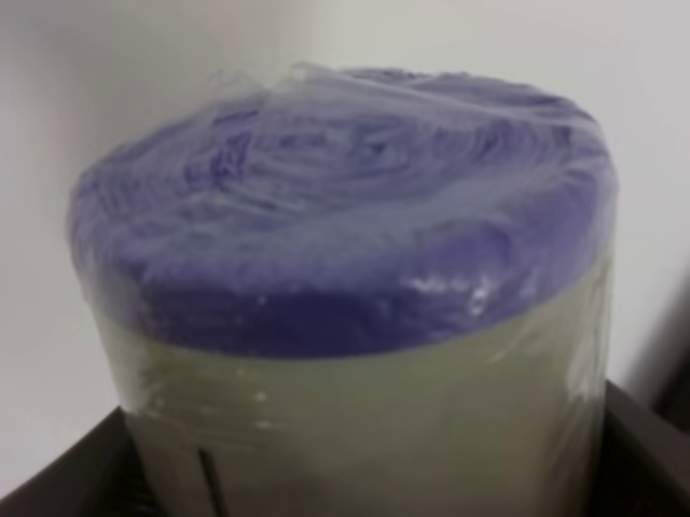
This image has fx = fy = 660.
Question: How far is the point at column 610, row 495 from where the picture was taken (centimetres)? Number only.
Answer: 7.6

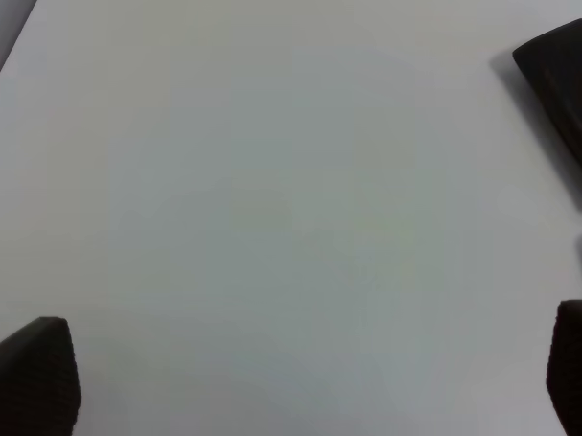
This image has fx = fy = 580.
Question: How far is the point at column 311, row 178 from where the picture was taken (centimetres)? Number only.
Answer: 44.4

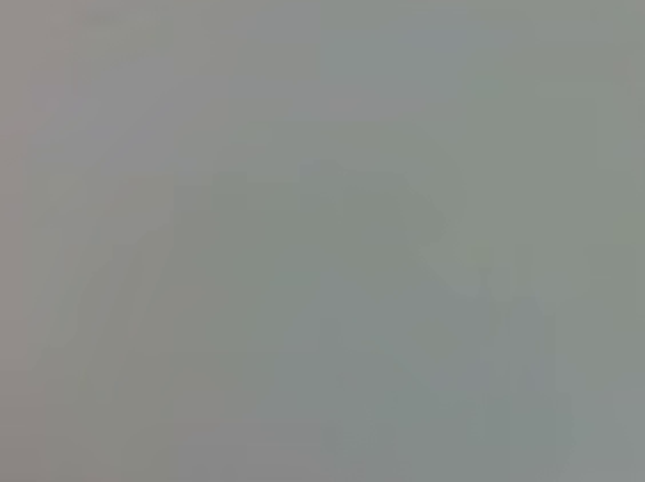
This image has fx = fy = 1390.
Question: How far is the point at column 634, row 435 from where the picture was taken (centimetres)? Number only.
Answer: 38.4

